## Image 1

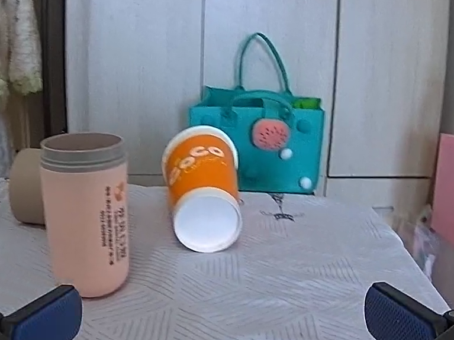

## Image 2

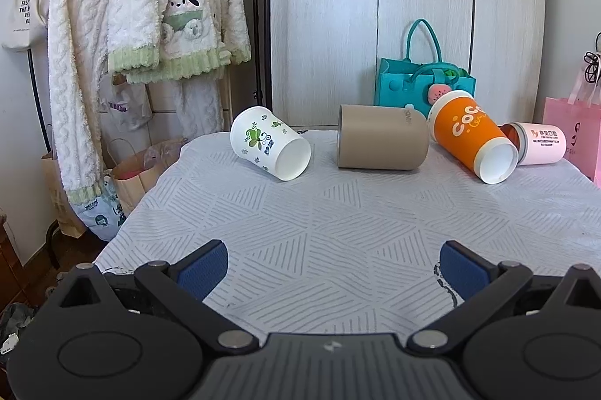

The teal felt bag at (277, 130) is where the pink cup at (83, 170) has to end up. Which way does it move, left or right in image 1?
Right.
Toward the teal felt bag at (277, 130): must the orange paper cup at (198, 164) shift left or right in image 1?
Right.
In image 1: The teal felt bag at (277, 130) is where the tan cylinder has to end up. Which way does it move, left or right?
Right.
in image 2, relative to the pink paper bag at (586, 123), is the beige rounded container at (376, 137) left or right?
Left.
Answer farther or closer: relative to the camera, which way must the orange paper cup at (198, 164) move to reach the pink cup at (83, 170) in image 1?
Closer.
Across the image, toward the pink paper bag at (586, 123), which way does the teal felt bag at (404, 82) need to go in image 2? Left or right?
Right.
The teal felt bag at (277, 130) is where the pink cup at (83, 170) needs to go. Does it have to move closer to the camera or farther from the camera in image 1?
Farther.
